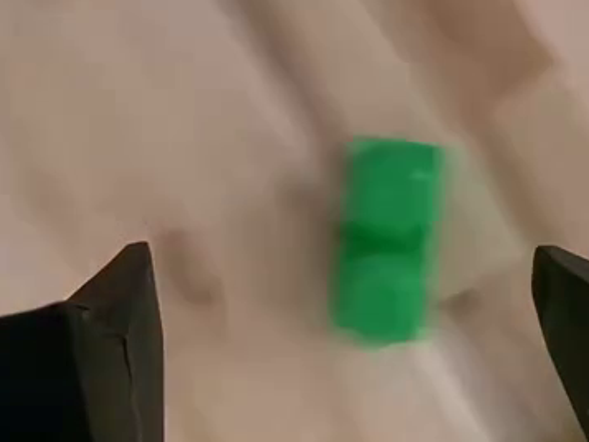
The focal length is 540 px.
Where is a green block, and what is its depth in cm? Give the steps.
Location: (386, 258)
Endpoints: (373, 345), (399, 139)
Size in the image = √((399 - 373)² + (345 - 139)²) = 208 px
Physical size ≈ 6.3 cm
Depth = focal length · physical size / size in the image = 540 · 6.3 / 208 = 16.4 cm
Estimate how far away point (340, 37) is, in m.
0.19
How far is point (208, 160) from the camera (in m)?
0.19
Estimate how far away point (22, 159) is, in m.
0.20
